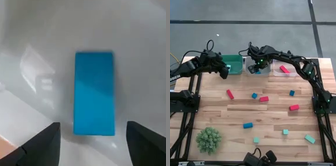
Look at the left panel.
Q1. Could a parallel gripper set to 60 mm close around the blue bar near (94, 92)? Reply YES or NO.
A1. YES

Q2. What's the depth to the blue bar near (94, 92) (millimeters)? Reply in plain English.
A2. Roughly 137 mm from the viewpoint.

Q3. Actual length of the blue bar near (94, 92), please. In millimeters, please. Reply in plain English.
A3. around 62 mm

